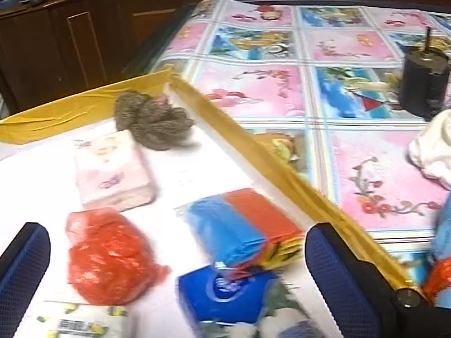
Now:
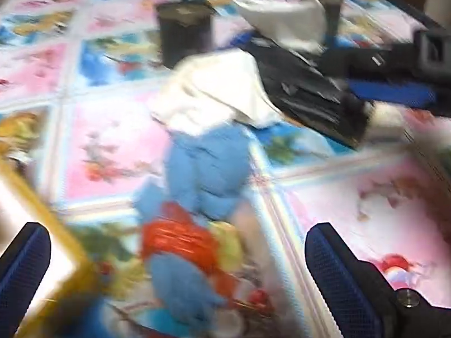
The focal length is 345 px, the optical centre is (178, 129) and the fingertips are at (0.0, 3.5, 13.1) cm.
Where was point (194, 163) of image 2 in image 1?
out of view
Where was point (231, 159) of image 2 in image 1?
out of view
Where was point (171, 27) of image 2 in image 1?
[416, 73]
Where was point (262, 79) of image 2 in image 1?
out of view
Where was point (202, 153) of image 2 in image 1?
out of view
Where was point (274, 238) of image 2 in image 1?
out of view
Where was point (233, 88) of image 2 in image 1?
out of view
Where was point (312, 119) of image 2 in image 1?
out of view
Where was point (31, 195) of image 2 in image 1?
[354, 223]
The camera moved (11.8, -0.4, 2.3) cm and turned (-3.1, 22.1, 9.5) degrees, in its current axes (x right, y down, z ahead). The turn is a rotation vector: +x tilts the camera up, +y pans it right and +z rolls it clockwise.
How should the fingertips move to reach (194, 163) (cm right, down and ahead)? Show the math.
Match in image 1: out of view, so can't triangulate
Estimated depth ≈ 20.1 cm
Right of the camera = (x - centre x) · depth / focal length = (194 - 178) · 20.1 / 345 = 0.9 cm
Down from the camera = (y - centre y) · depth / focal length = (163 - 129) · 20.1 / 345 = 2.0 cm
Offset = (right, down, depth) - fingertips = (0.9, 2.0, 20.1) - (0.0, 3.5, 13.1) = (0.9, -1.5, 7.0) cm
Would closing now pinch that exact spot? no
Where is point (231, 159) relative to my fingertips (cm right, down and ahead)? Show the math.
Match in image 1: out of view, so can't triangulate
Estimated depth ≈ 19.1 cm
Right of the camera = (x - centre x) · depth / focal length = (231 - 178) · 19.1 / 345 = 2.9 cm
Down from the camera = (y - centre y) · depth / focal length = (159 - 129) · 19.1 / 345 = 1.7 cm
Offset = (right, down, depth) - fingertips = (2.9, 1.7, 19.1) - (0.0, 3.5, 13.1) = (2.9, -1.8, 6.0) cm
Would closing now pinch that exact spot? no
